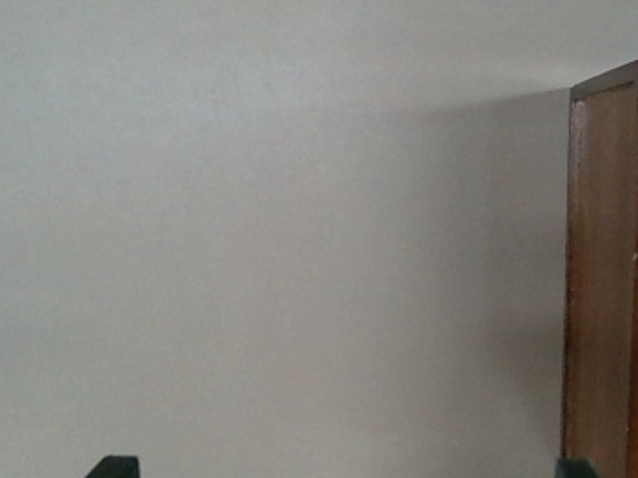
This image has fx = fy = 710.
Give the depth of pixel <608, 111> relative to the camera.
0.462 metres
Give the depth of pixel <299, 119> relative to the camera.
0.628 metres
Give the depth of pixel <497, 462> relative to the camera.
0.639 metres
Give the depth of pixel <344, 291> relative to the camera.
0.642 metres
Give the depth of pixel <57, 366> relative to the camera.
0.698 metres
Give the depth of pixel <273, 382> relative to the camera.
0.665 metres
